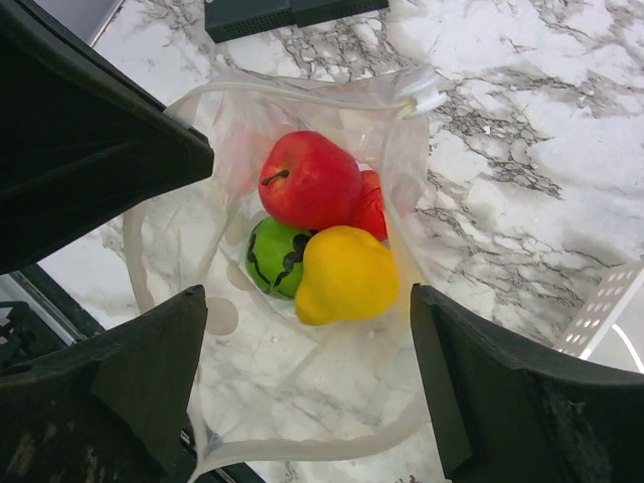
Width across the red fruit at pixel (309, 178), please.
~7.4 cm.
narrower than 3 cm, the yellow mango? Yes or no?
No.
